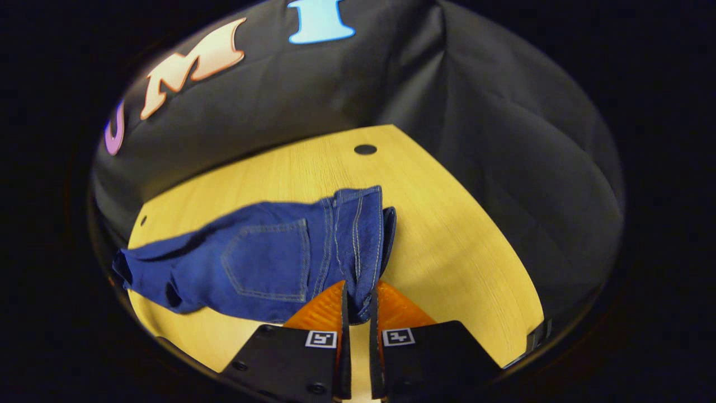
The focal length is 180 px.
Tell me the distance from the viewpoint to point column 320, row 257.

0.198 meters.

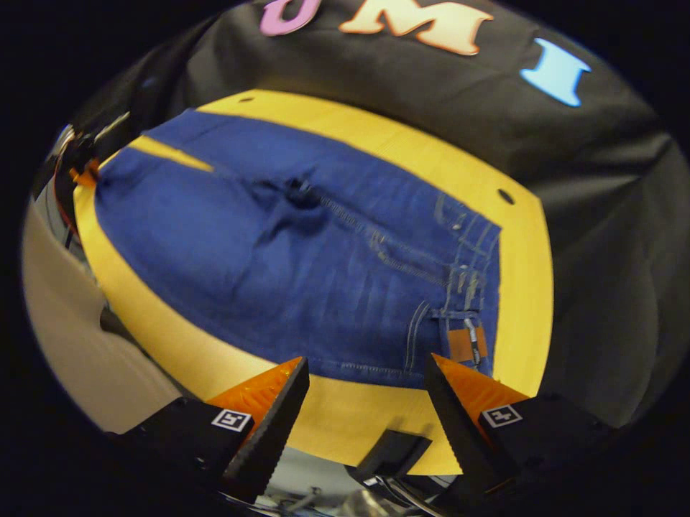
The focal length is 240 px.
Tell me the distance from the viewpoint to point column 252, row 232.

0.252 meters.

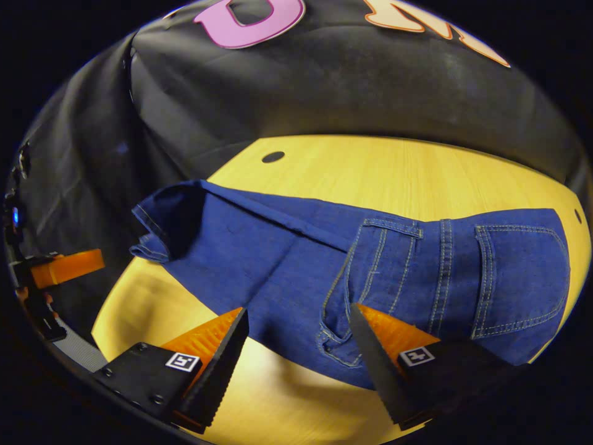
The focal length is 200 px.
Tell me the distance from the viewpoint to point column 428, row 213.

0.211 meters.

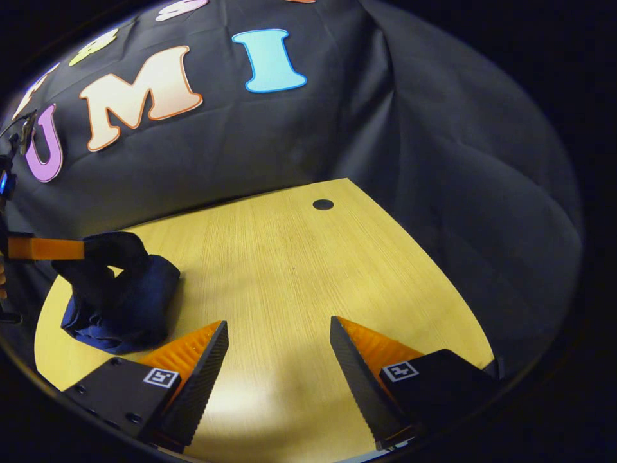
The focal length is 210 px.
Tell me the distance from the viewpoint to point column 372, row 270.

0.337 meters.

